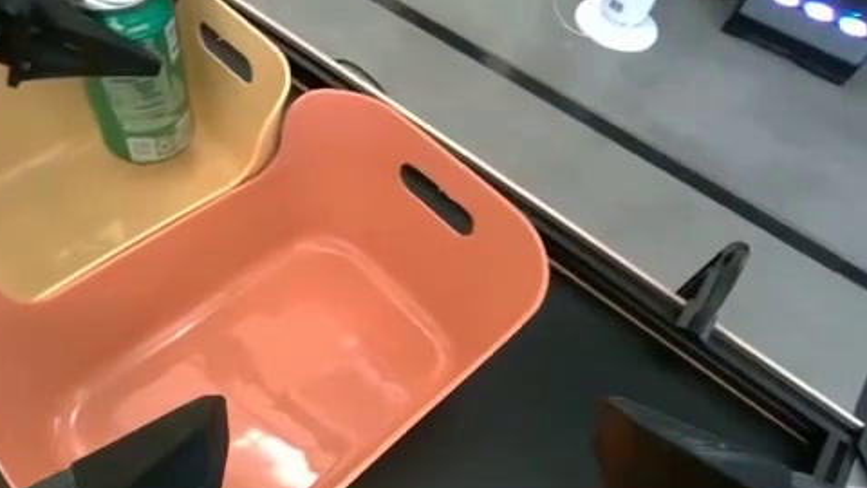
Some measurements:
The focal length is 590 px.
To bring the jaws onto the held can located at (147, 118) vertically in the wrist view, the gripper should travel five centimetres up.
Moving straight along its axis, the tool tip reaches the level of the orange bin located at (494, 266) after twenty-two centimetres.
The left-right offset of the orange bin located at (494, 266) with respect to the end effector is six centimetres right.
Centering the tool tip on the held can located at (147, 118) calls for a sideways translation of fifteen centimetres left.
Along the tool axis, the held can located at (147, 118) sits beyond the tool tip by thirty-one centimetres.
